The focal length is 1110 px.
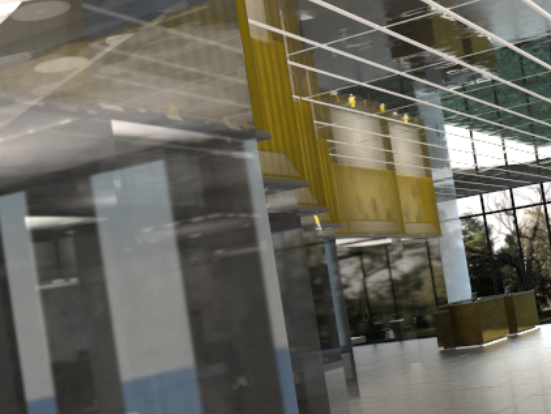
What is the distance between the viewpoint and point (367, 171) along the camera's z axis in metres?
33.8

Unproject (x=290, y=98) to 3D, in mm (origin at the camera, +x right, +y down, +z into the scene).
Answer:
(154, -1494, 16275)

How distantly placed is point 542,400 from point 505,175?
80.6ft

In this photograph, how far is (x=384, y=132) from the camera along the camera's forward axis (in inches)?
1076

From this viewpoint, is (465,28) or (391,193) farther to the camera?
(391,193)

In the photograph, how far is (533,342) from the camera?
38250mm

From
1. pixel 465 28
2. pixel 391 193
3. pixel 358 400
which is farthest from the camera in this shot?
pixel 391 193

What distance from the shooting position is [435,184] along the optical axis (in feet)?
143

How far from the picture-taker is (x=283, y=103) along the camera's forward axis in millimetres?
16017

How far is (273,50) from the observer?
16014 millimetres

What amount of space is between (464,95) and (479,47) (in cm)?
478

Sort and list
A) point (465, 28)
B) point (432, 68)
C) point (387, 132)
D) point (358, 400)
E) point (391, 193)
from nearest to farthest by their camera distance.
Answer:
point (465, 28) < point (432, 68) < point (358, 400) < point (387, 132) < point (391, 193)

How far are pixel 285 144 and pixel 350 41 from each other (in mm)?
2210

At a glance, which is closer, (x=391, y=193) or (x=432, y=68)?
(x=432, y=68)

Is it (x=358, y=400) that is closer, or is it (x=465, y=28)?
(x=465, y=28)

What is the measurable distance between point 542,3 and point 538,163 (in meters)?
25.5

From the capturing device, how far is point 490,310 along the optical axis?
42.1 metres

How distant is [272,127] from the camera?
1550 centimetres

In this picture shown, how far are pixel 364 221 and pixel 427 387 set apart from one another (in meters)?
7.49

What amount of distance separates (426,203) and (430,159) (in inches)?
194

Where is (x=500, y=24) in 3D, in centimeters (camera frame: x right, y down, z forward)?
(316, -263, 1797)

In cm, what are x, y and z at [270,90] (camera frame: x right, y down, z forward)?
(-11, -155, 1568)

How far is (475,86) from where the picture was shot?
76.2 feet
